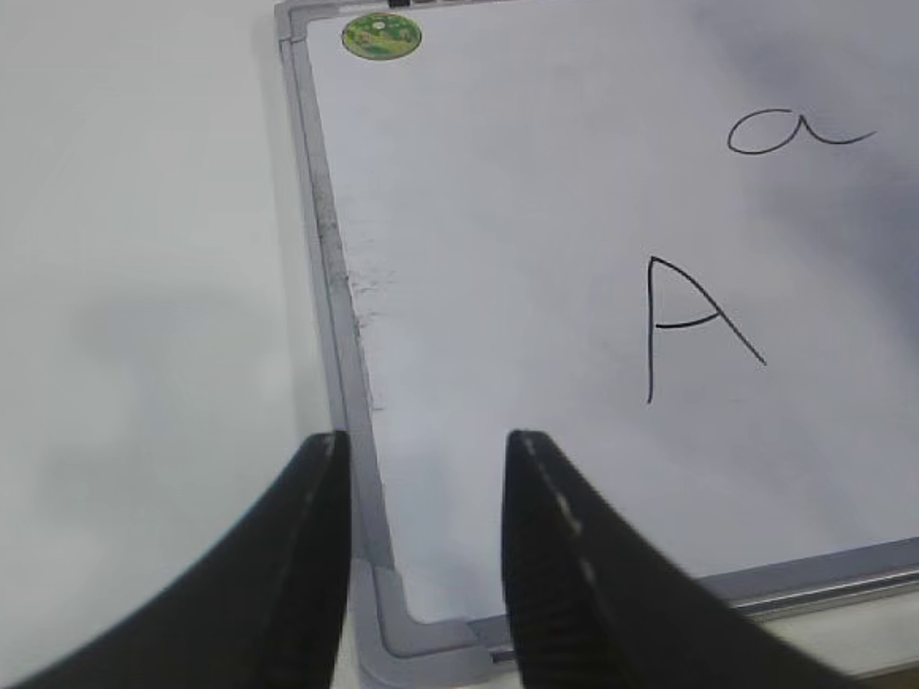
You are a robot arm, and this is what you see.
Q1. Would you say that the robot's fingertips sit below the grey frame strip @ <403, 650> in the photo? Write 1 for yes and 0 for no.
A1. 0

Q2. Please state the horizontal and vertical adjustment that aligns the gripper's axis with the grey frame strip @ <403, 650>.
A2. left 0.007 m / down 0.147 m

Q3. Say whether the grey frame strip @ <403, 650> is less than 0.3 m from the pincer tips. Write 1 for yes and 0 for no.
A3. 1

